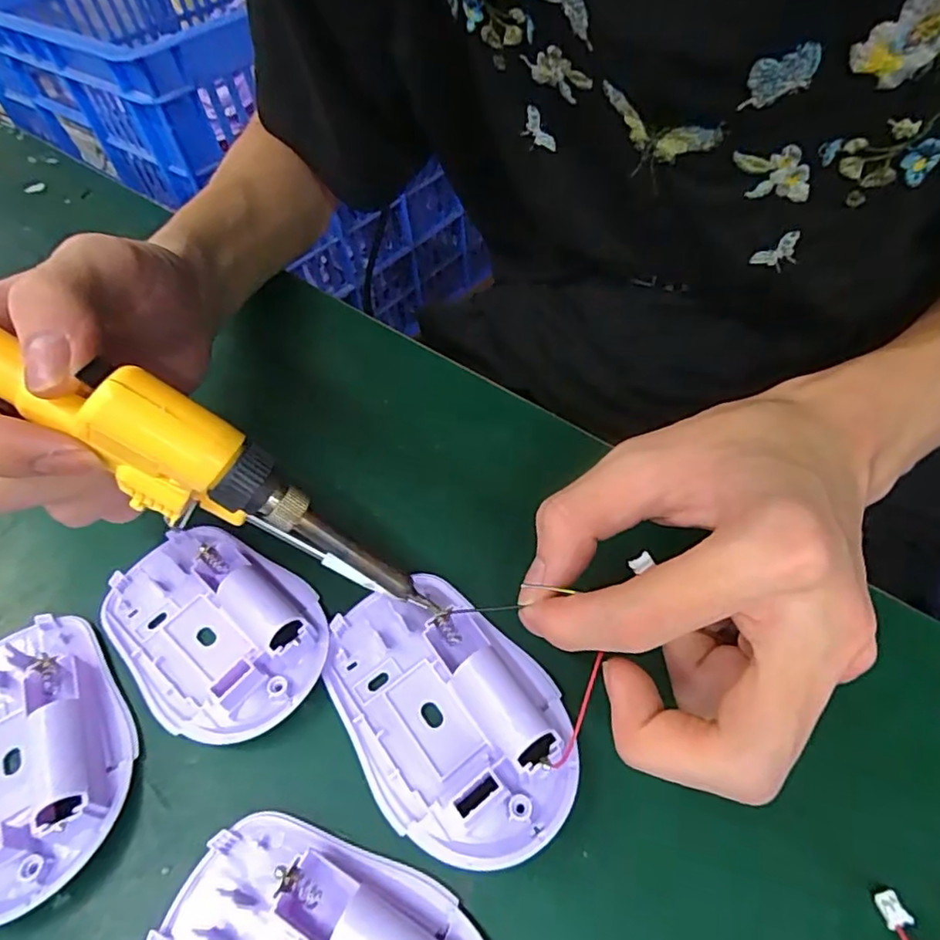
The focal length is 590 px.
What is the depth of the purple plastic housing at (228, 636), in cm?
21.4
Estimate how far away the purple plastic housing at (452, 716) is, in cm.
18.8
